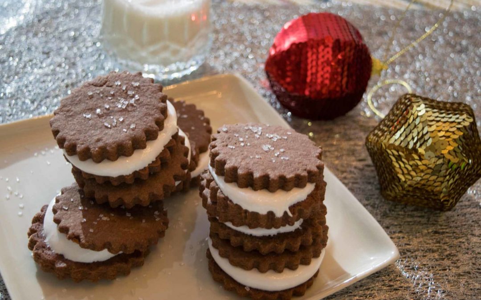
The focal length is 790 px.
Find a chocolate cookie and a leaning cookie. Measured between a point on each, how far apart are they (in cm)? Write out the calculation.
Chocolate cookie: at (254, 218), depth ~ 36.6 cm
Leaning cookie: at (91, 231), depth ~ 37.9 cm
Offset in the image plane ~ 7.9 cm
Depth offset = 37.9 - 36.6 = 1.3 cm
Distance = sqrt(offset in the image plane**2 + depth offset**2) = sqrt(7.9**2 + 1.3**2) = 8.0 cm
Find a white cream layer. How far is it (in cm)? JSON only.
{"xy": [270, 275], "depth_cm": 37.5}
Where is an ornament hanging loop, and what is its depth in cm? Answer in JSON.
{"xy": [381, 86], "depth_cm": 55.0}
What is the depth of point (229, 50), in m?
0.58
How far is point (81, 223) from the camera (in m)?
0.38
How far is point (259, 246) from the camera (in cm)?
37.2
